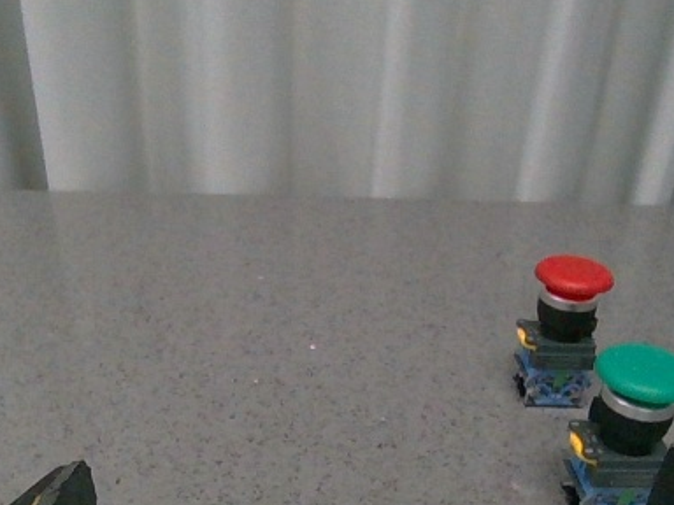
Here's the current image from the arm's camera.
**Question:** Does the green-capped push-button at 646,374 need to move down or up in the image so that it reaches the red-capped push-button at 573,277?
**Answer:** Up

**Question:** In terms of width, is the red-capped push-button at 573,277 smaller than 0.07m?
**Answer:** Yes

**Question:** Give the horizontal direction the red-capped push-button at 573,277 has to move in to be centred in the image.
**Answer:** Left

